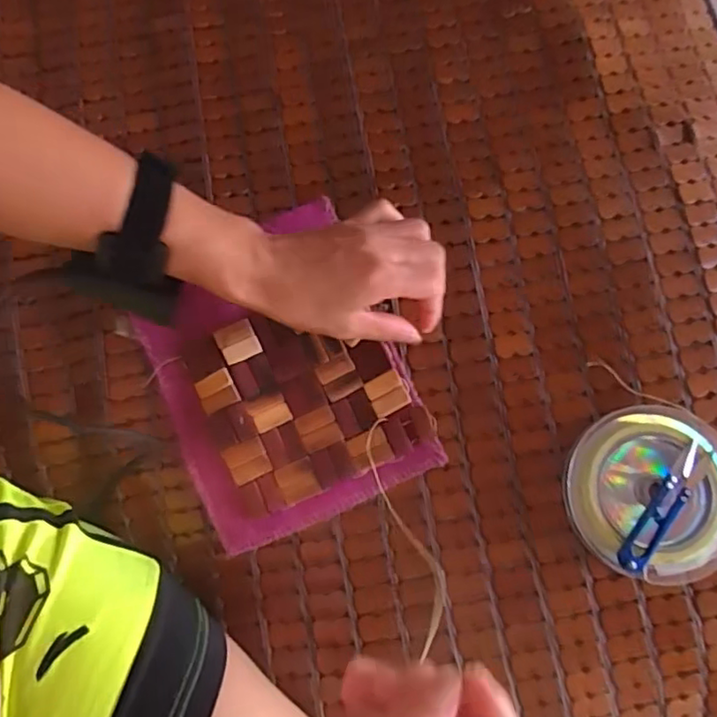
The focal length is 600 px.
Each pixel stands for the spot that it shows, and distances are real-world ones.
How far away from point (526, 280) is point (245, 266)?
0.744ft

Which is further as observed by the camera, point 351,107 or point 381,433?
point 351,107

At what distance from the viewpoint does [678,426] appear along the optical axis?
1.375 feet

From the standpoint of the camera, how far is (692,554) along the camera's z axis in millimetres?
402

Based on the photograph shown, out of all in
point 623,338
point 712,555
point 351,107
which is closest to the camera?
point 712,555

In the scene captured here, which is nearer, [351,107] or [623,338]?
[623,338]

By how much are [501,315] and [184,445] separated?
0.256m

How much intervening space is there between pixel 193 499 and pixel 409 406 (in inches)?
6.96

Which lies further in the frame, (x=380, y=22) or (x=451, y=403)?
(x=380, y=22)

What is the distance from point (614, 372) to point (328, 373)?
8.24 inches

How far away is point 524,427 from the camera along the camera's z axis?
439 mm

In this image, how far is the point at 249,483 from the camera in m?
0.434

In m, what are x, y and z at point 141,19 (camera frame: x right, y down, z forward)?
(-0.189, -0.294, 0.518)

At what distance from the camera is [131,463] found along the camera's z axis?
449mm

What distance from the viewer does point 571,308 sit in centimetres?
45.8

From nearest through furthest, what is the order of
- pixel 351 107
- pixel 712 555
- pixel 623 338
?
1. pixel 712 555
2. pixel 623 338
3. pixel 351 107

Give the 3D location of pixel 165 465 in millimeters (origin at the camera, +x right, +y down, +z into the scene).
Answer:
(-143, 79, 445)

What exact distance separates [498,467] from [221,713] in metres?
0.242

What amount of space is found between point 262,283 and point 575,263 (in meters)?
0.250

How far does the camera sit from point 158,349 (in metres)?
0.461

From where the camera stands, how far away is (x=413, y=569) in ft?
1.399

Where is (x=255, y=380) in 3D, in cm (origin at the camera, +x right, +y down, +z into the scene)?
(-7.7, 1.6, 44.8)

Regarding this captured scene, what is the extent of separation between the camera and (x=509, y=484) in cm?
43.2
